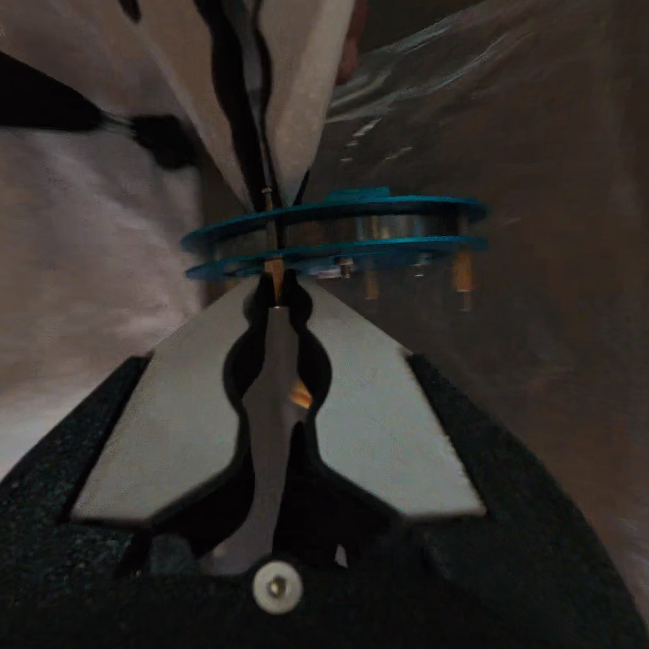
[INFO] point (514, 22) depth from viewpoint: 20 cm
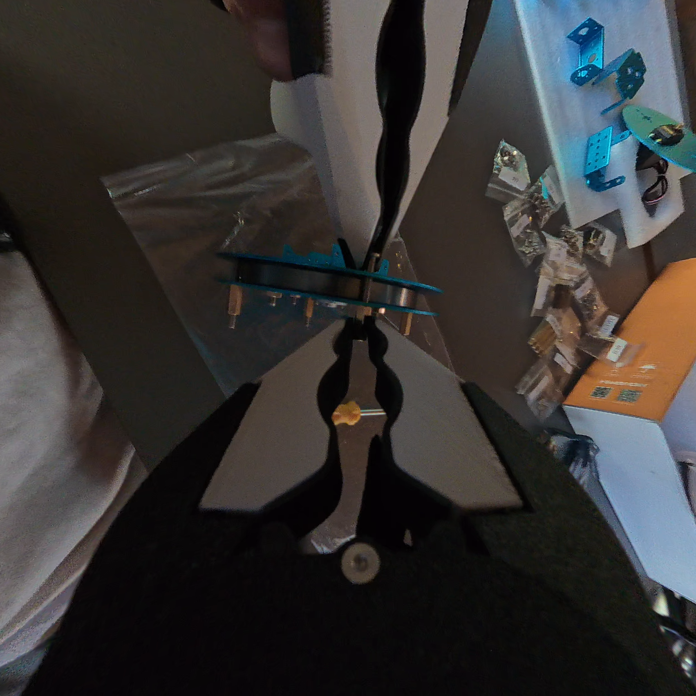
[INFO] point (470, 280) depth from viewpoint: 30 cm
